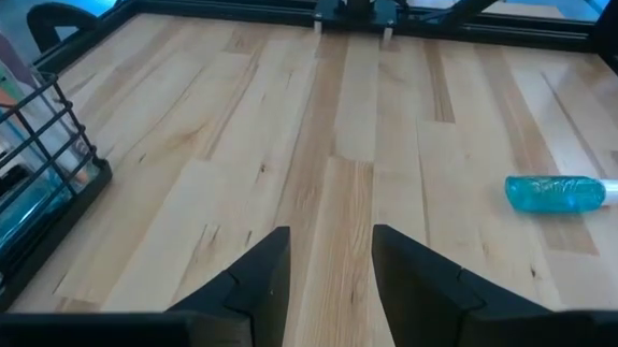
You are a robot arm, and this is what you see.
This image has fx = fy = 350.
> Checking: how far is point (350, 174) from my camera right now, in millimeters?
Close to 326 millimeters.
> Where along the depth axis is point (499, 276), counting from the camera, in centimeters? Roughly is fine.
Roughly 26 centimeters.
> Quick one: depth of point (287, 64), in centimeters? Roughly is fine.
It's about 47 centimeters away.
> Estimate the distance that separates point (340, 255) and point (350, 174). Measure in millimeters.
Best guess: 87 millimeters.
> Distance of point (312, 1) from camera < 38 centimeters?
nope
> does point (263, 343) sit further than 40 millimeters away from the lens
yep
